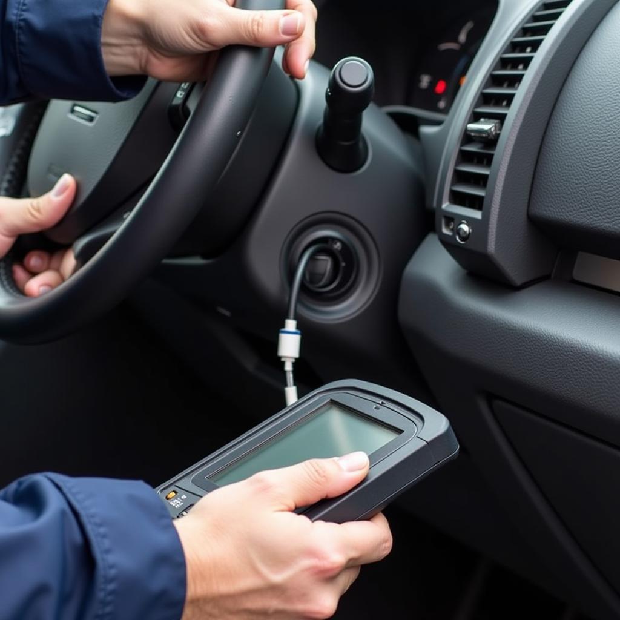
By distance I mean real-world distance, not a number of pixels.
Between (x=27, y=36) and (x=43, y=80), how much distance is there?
0.14ft

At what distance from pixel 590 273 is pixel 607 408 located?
0.41 ft

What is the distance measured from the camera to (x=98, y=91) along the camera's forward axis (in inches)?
31.3

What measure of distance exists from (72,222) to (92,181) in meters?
0.05

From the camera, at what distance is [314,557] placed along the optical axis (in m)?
0.56

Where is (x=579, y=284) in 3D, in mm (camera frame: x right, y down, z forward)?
(226, -22, 741)

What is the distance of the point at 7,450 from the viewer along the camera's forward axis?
1199 millimetres

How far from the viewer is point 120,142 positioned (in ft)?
2.78

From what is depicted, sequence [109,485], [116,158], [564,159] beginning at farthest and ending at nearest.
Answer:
[116,158] > [564,159] > [109,485]

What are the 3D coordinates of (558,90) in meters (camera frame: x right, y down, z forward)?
(0.21, -0.19, 0.75)

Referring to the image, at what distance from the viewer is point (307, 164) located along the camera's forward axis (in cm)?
87

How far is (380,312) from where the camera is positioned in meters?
0.92

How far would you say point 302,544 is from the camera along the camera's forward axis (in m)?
0.55

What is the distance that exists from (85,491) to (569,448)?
0.40 meters

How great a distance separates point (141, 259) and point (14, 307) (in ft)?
0.64

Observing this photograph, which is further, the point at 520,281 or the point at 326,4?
the point at 326,4

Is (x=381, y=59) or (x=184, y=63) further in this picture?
(x=381, y=59)

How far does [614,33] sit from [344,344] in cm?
39

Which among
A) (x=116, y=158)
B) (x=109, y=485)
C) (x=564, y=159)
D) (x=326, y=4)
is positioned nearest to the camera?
(x=109, y=485)

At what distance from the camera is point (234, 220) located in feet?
2.87

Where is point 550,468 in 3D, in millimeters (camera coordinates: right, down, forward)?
(213, 140, 782)

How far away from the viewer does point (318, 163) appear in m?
0.87

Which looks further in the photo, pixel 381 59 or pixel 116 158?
pixel 381 59
